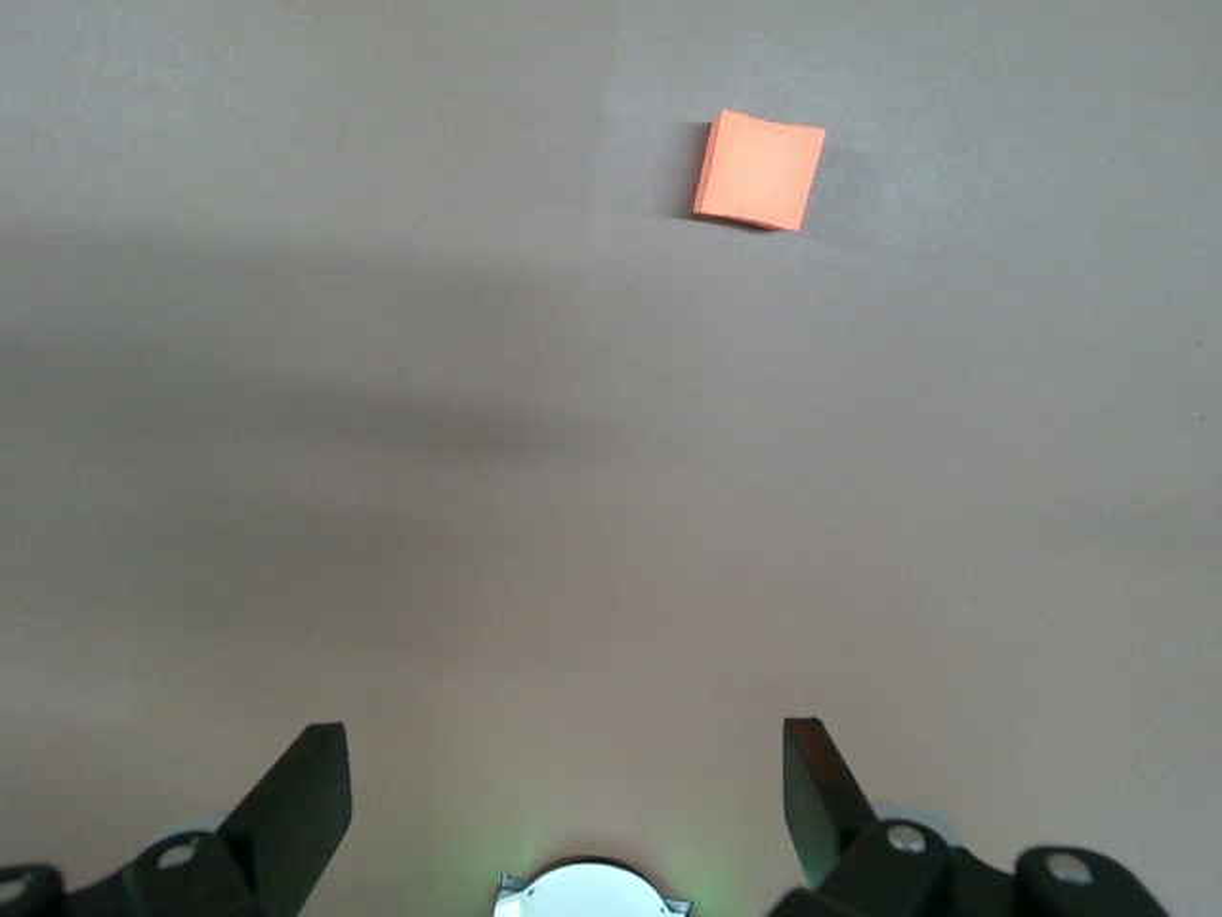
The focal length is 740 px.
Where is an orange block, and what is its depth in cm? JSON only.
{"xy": [758, 170], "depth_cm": 44.4}
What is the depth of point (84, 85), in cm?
49.0
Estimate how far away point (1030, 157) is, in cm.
48.3
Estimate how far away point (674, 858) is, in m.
0.689
